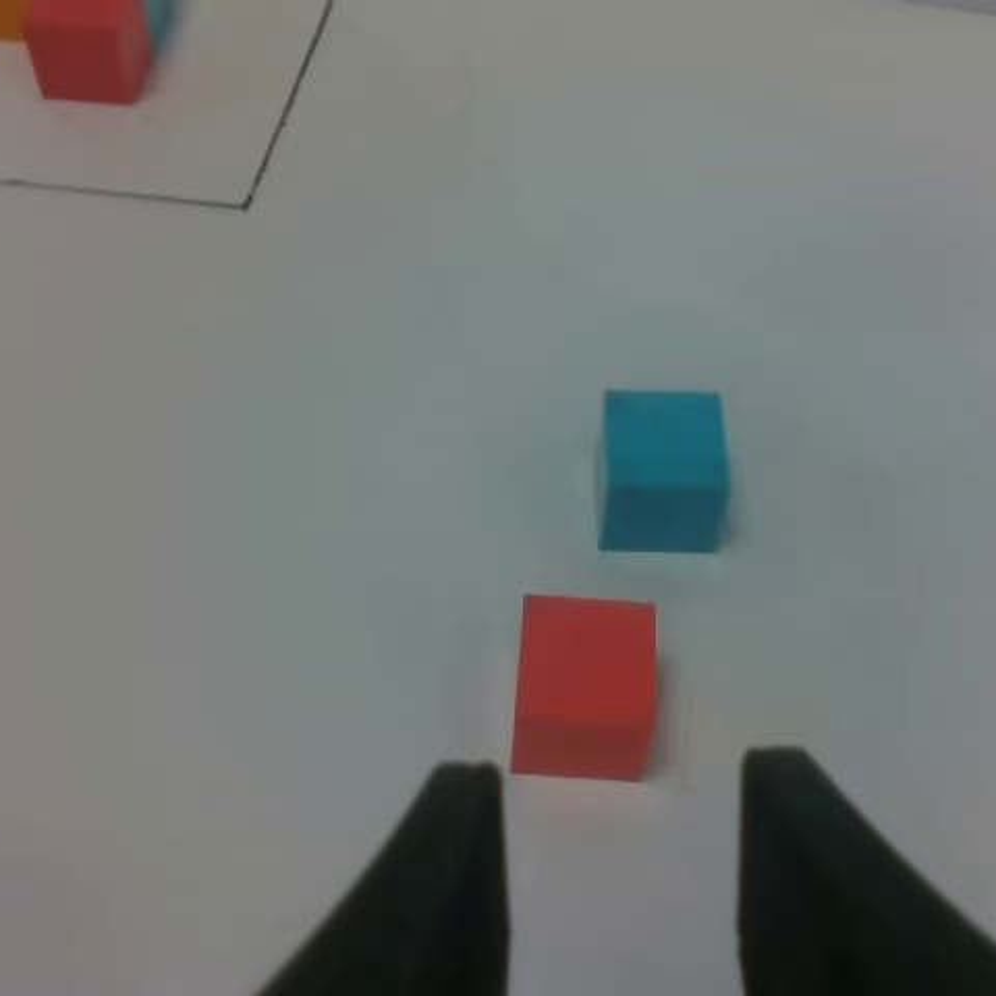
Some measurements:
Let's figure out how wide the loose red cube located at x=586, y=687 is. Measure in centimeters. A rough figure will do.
4 cm

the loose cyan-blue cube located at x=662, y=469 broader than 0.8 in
yes

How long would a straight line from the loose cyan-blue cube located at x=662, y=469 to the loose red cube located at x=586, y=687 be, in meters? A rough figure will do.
0.08 m

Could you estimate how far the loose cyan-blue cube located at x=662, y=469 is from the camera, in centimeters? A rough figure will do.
41 cm

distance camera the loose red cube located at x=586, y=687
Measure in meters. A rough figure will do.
0.36 m

